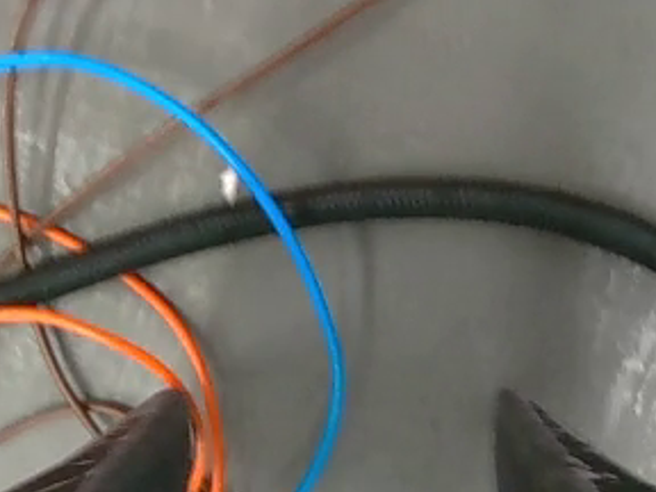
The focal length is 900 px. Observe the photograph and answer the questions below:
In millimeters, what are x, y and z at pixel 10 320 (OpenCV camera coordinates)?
(-55, 13, 156)

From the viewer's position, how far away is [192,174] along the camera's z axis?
15.1cm

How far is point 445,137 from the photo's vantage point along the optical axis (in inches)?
5.65

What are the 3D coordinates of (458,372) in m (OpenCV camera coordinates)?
(0.022, 0.021, 0.149)

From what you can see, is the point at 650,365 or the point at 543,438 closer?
the point at 543,438

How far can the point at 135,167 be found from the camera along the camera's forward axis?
152mm

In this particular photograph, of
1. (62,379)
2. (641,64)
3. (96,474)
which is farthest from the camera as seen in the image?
(62,379)

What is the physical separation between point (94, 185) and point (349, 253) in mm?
45

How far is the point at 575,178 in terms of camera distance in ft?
0.463

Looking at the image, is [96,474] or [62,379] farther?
[62,379]

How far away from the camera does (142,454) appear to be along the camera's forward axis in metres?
0.114

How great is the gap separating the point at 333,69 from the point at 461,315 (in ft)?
0.148

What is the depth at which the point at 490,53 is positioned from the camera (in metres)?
0.140

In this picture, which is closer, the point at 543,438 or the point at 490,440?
the point at 543,438

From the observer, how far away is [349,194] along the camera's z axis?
0.145m

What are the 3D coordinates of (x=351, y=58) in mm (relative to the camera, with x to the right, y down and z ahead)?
(4, -30, 144)

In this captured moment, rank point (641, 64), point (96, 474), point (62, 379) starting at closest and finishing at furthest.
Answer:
point (96, 474)
point (641, 64)
point (62, 379)

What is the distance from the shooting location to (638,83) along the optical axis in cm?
13.8

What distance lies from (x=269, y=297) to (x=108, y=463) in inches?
1.99

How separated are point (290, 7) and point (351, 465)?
0.255 ft

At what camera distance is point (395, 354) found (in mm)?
151

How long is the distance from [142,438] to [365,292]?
1.90 inches

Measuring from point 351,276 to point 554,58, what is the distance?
0.048 metres
